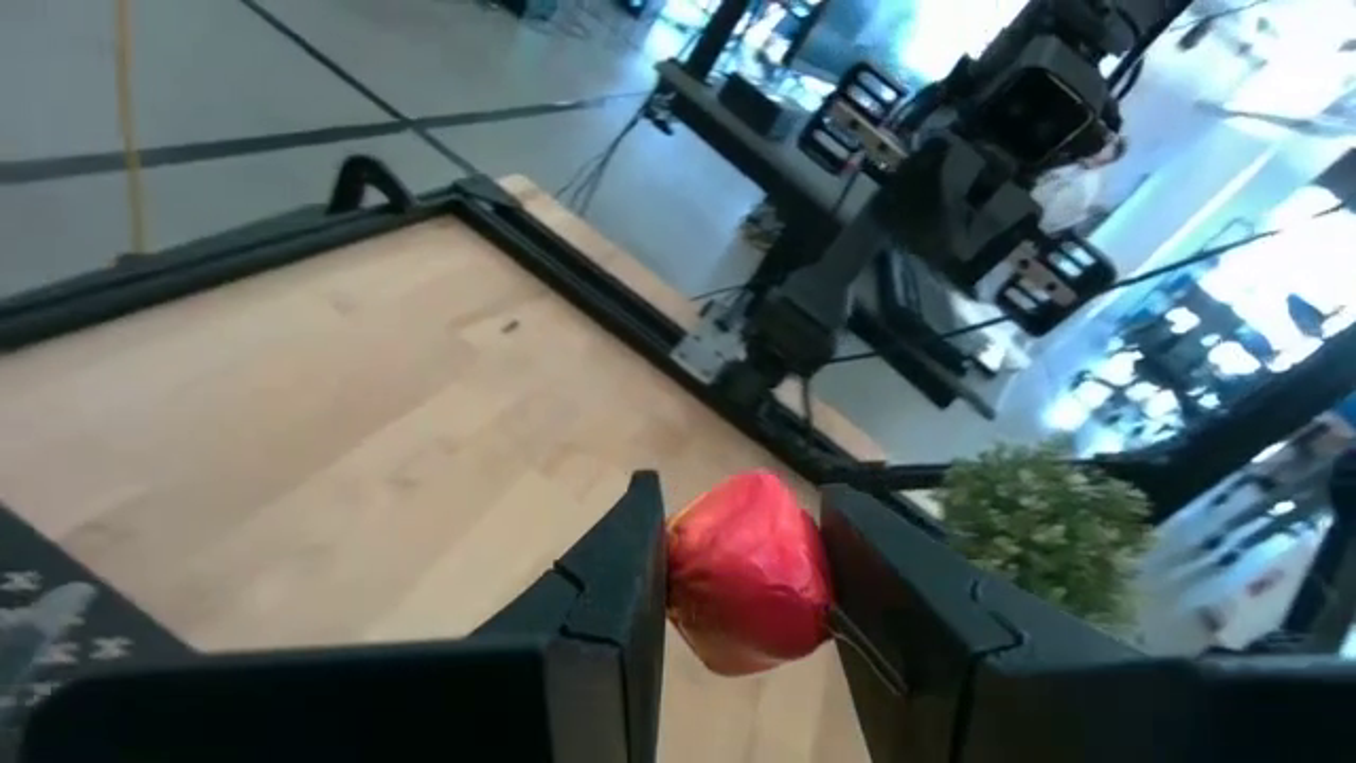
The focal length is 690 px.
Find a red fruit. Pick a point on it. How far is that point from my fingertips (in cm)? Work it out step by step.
Where the fingertips would meet: pixel (747, 508), depth ≈ 11.0 cm
Red fruit: pixel (746, 571), depth ≈ 9.1 cm
Forward = object depth - fingertip depth = 9.1 - 11.0 = -1.9 cm
Right of the fingertips ≈ -0.2 cm
Down from the fingertips ≈ 0.5 cm
Total distance = √(forward² + right² + down²) = √((-1.9)² + (-0.2)² + 0.5²) = 2.0 cm
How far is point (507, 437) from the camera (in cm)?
53.7
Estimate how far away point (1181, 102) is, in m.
4.277
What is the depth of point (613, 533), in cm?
8.6
